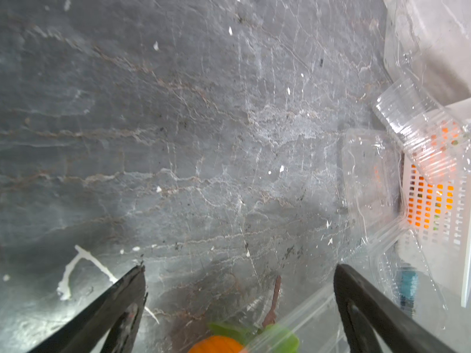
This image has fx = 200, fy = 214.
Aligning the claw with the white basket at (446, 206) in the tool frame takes 354 mm right and 122 mm down.
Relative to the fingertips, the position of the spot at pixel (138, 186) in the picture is higher.
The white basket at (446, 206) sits 432 mm from the gripper's fingertips.
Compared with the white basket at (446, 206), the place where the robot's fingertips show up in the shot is lower.
